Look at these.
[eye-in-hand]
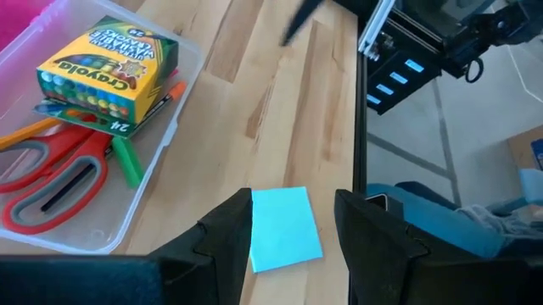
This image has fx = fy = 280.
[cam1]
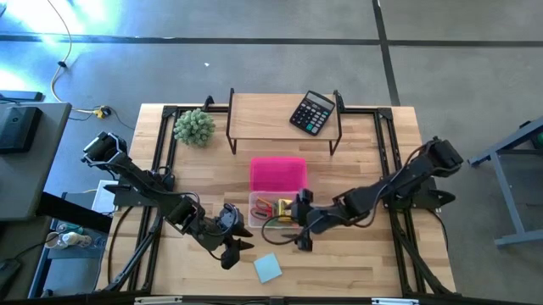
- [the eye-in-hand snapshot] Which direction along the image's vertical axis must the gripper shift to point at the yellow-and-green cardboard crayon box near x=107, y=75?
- Up
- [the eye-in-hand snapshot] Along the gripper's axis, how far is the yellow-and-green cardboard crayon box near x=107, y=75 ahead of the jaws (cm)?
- Approx. 12.3 cm
